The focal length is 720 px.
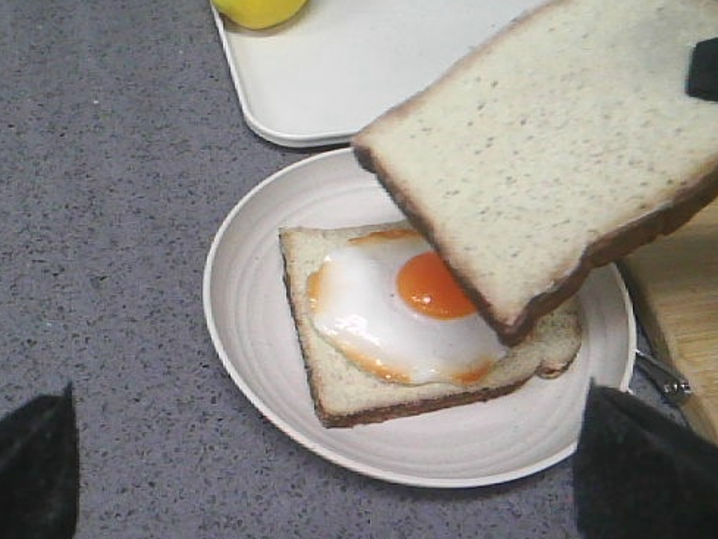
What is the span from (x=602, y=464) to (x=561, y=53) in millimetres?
213

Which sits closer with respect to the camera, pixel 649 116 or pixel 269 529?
pixel 649 116

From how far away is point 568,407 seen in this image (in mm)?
323

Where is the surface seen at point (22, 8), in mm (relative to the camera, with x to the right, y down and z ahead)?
(-237, -184, 501)

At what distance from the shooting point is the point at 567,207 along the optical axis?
0.811 ft

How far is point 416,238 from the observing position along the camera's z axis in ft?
1.17

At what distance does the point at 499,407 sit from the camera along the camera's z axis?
0.33 meters

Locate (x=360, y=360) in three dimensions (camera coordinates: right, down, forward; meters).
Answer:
(0.001, 0.039, 0.311)

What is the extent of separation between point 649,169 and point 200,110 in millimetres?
286

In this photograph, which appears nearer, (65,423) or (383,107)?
(65,423)

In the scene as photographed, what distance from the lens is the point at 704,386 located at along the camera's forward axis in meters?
0.33

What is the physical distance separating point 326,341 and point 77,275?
13.3 centimetres

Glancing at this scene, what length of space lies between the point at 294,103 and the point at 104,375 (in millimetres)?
220

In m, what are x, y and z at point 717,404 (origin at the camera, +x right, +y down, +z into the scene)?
(0.155, 0.059, 0.324)

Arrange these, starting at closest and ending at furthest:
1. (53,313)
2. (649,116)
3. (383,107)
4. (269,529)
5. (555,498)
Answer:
(649,116) < (269,529) < (555,498) < (53,313) < (383,107)

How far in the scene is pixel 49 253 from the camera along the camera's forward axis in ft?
1.18

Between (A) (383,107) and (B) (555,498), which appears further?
(A) (383,107)

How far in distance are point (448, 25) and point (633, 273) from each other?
256 mm

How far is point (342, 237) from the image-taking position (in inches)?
14.03

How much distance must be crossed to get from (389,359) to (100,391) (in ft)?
0.42

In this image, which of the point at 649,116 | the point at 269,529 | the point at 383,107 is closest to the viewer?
the point at 649,116

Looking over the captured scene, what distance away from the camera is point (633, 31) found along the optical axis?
0.28m

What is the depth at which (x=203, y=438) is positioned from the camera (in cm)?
30.3
